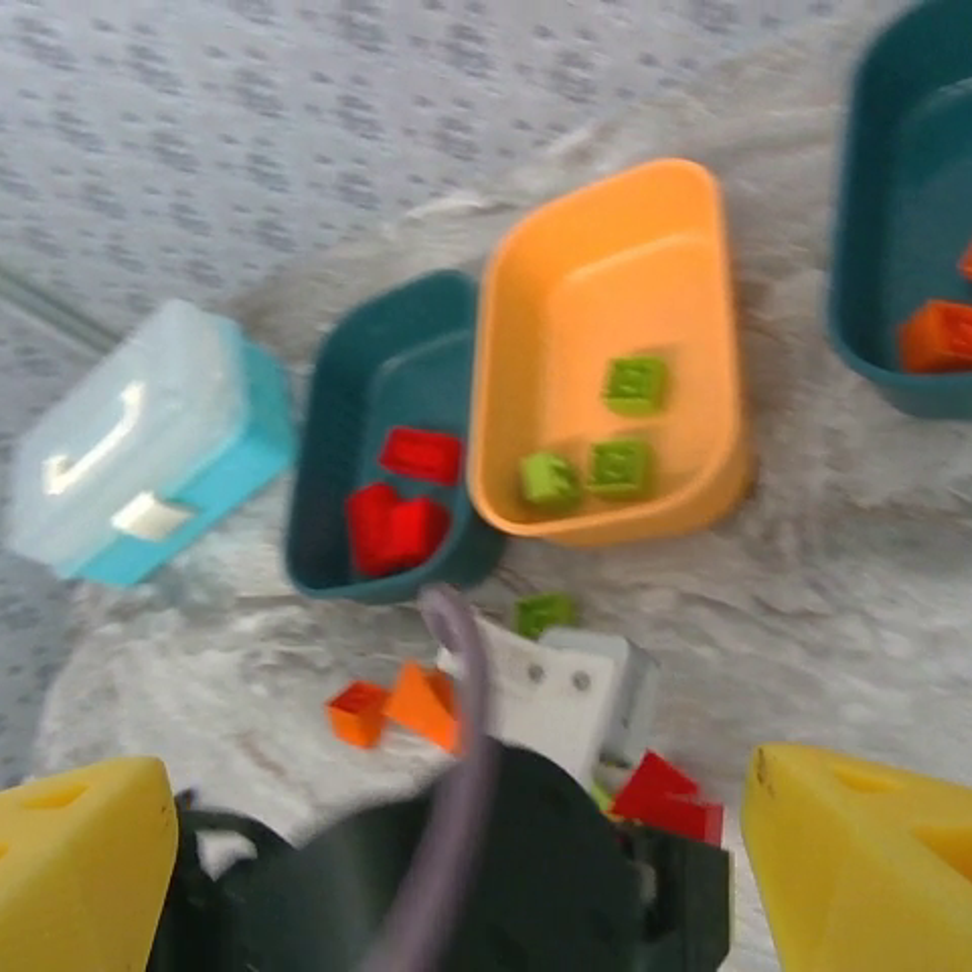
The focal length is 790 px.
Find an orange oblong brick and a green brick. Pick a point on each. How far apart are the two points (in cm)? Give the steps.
Orange oblong brick: at (946, 335), depth: about 39.7 cm
Green brick: at (636, 379), depth: about 49.9 cm
Difference in the image plane: about 13.4 cm
Depth difference = 49.9 - 39.7 = 10.2 cm
Distance = sqrt(difference in the image plane^2 + depth difference^2) = sqrt(13.4^2 + 10.2^2) = 16.8 cm
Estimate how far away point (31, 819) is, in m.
0.07
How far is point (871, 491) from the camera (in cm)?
41.1
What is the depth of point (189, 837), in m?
0.20
